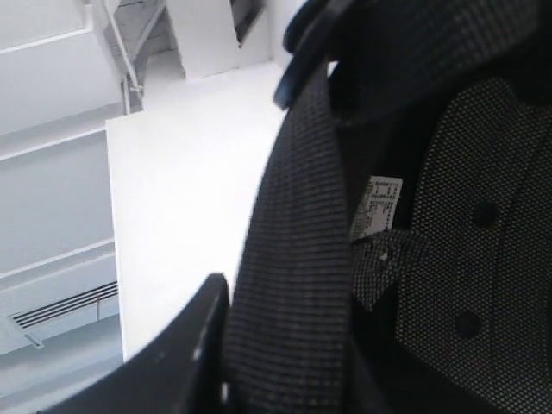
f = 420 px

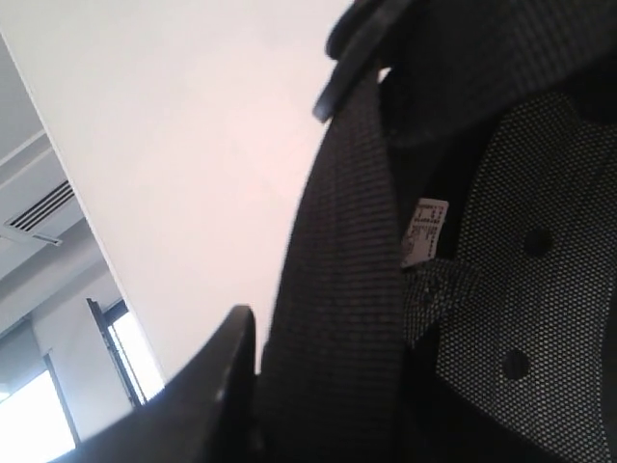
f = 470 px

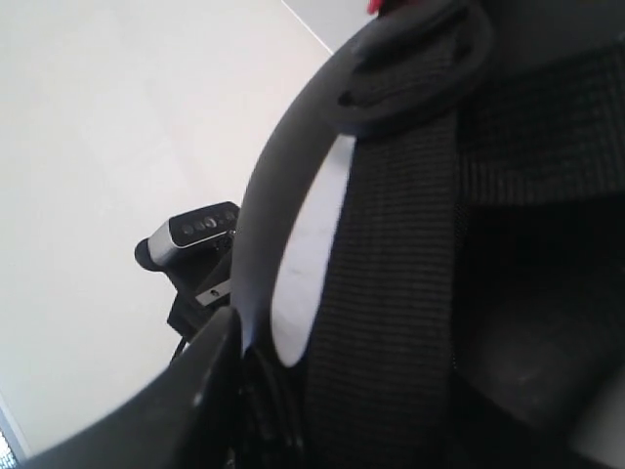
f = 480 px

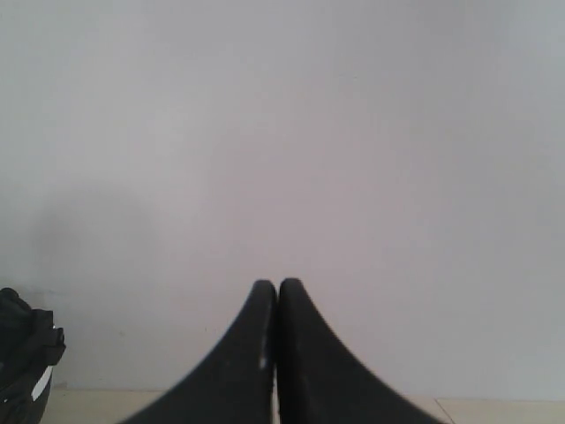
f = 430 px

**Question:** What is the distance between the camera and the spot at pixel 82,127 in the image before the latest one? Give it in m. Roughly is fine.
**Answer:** 0.9 m

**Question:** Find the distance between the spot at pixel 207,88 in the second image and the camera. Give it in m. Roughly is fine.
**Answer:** 1.0 m

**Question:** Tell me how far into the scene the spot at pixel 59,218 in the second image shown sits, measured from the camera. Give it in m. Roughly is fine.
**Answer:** 3.3 m

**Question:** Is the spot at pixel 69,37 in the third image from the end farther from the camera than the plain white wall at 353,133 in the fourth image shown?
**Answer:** yes

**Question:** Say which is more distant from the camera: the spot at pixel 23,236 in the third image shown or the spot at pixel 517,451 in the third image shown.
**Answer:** the spot at pixel 23,236 in the third image shown

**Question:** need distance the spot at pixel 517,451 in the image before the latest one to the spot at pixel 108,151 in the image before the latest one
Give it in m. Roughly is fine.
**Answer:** 0.9 m

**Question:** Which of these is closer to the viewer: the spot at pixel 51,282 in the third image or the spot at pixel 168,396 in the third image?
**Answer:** the spot at pixel 168,396 in the third image

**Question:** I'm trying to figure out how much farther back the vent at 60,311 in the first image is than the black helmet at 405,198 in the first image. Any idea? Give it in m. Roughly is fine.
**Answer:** 2.9 m

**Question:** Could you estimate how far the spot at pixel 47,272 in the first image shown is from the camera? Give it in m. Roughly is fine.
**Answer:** 2.8 m

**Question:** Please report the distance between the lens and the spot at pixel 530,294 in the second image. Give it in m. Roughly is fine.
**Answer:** 0.2 m

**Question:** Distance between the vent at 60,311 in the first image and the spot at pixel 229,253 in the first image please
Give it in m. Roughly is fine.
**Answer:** 2.3 m

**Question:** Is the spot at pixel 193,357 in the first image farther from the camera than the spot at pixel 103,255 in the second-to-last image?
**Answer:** no

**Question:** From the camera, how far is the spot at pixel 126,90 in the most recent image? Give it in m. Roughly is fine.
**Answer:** 0.6 m

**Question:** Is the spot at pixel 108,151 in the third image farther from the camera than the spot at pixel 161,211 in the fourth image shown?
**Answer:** yes

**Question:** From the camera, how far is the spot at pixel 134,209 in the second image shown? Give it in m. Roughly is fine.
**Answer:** 1.1 m

